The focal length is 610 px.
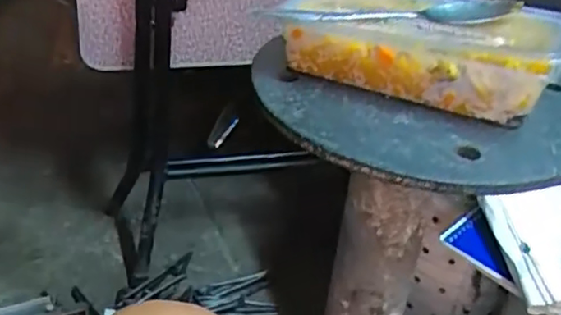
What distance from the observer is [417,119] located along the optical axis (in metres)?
0.363

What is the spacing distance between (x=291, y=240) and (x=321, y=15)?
793 mm

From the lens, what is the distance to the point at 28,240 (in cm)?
106.7

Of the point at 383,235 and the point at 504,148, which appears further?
the point at 383,235

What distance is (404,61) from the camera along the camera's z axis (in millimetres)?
367

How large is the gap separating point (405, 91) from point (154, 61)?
0.659 m

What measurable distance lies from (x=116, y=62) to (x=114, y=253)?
352 millimetres

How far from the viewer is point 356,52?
0.374m

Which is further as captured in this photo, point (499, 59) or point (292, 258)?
point (292, 258)

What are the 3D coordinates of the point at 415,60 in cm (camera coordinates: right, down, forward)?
(7.7, -5.7, 36.4)

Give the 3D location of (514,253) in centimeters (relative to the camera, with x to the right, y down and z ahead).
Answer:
(19.5, 8.0, 55.5)

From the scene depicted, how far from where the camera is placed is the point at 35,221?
3.678ft

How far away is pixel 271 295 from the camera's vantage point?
1.023 metres

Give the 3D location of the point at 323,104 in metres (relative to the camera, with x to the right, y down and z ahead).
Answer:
(0.025, -0.031, 0.365)

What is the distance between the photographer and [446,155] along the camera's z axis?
0.336 m

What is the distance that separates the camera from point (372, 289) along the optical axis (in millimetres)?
477

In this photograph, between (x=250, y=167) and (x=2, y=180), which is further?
(x=2, y=180)

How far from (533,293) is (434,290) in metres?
0.249

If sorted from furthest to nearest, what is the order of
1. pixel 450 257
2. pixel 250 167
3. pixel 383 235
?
pixel 250 167 → pixel 450 257 → pixel 383 235

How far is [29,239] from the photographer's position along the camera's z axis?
107.0 cm

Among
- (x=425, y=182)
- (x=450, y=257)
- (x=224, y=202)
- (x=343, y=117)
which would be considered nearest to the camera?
(x=425, y=182)

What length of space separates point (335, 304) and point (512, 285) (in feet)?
0.510

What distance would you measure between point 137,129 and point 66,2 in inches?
19.28
